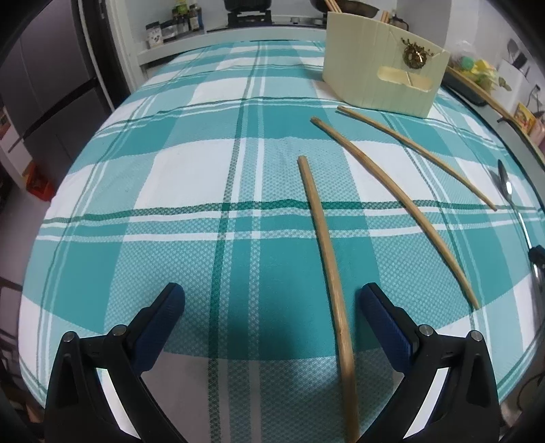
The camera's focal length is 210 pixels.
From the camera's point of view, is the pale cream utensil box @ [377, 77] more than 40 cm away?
no
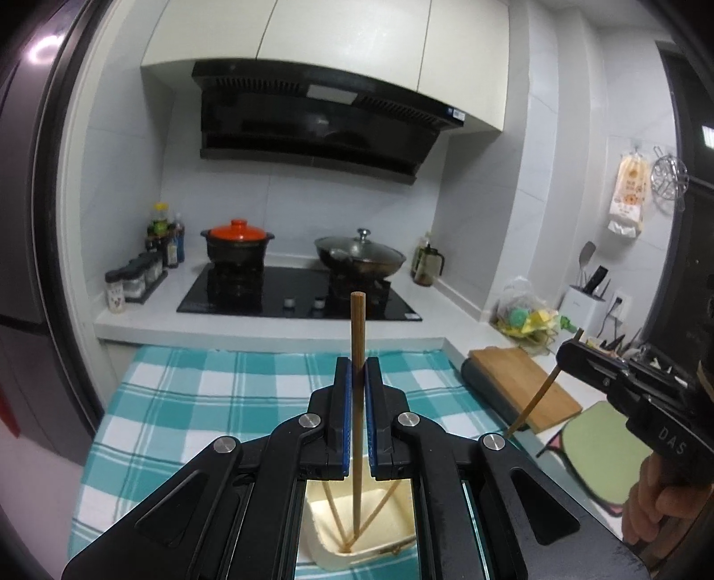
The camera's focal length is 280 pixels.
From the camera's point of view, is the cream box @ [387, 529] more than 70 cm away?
no
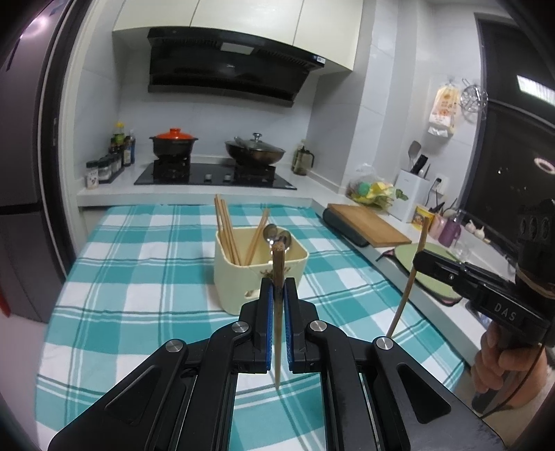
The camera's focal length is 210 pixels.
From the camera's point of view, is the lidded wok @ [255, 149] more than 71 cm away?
yes
